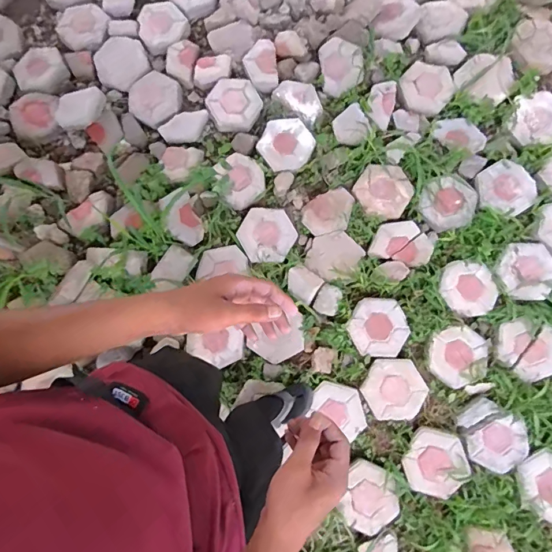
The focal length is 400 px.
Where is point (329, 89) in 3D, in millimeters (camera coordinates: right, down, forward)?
(209, -729, 1575)

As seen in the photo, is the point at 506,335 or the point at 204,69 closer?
the point at 506,335

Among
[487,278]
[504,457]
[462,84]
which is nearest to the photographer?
[504,457]

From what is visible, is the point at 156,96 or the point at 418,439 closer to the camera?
the point at 418,439

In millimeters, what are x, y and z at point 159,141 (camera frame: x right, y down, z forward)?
(-456, -527, 1578)

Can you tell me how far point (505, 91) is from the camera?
4.894ft

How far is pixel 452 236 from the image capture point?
146.2cm

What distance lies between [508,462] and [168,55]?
1928 millimetres

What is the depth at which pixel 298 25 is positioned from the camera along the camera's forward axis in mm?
1655

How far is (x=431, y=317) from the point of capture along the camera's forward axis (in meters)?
1.379

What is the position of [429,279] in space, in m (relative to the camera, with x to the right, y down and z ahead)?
(0.546, 0.013, 1.427)

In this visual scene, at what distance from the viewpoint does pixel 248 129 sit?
158.6 cm

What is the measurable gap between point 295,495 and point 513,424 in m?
1.203

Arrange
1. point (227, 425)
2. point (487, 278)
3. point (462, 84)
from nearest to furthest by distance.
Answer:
point (227, 425) → point (487, 278) → point (462, 84)

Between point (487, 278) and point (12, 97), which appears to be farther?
point (12, 97)

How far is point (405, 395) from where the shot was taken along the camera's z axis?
4.440 feet

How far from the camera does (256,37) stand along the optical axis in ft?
5.397

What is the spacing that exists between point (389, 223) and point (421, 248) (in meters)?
0.145

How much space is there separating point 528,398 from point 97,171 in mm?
1712

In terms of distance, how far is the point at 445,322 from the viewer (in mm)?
1376

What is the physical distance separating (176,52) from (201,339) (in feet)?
3.841

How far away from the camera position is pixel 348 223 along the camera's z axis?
1.475m

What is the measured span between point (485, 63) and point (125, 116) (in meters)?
1.419
